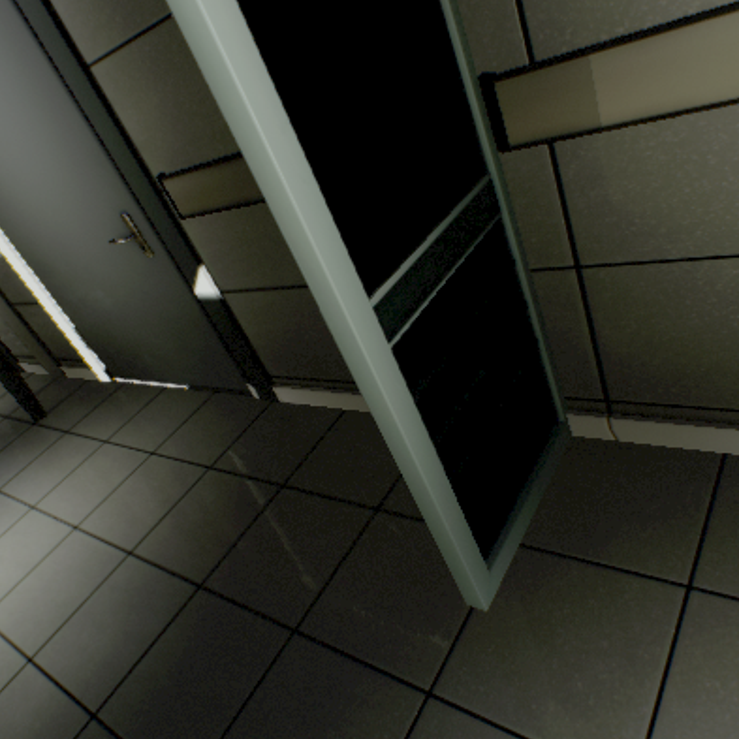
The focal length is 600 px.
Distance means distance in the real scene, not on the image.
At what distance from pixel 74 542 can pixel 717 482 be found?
258 centimetres

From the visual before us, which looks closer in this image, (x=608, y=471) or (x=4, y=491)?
(x=608, y=471)

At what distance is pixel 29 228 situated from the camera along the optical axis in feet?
10.9

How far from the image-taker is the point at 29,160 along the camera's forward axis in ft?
9.34

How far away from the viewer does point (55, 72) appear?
233 cm

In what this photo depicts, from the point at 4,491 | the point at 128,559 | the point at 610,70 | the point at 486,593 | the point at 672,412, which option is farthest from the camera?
the point at 4,491

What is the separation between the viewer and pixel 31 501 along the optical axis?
319 cm

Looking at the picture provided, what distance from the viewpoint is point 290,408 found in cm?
293

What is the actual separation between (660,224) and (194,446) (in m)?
2.31

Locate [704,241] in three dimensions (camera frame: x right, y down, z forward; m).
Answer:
(0.80, -0.30, 1.46)

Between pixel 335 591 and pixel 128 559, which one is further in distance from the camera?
pixel 128 559

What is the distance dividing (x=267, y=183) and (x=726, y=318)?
47.5 inches

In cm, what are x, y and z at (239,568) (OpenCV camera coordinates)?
(-47, 73, 217)

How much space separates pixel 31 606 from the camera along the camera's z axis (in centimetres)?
245

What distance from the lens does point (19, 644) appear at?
2291 millimetres

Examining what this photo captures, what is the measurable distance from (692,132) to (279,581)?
1.75 m

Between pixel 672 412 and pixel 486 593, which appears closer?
pixel 486 593

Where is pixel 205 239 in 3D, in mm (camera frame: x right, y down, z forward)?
(-688, -541, 2519)

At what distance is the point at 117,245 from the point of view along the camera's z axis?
2913 mm

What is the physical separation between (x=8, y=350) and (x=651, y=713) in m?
5.22

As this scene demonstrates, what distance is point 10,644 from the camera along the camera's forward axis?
91.0 inches

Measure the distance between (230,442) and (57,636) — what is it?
3.47ft

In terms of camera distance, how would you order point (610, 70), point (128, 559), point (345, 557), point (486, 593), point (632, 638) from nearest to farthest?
point (610, 70) < point (632, 638) < point (486, 593) < point (345, 557) < point (128, 559)
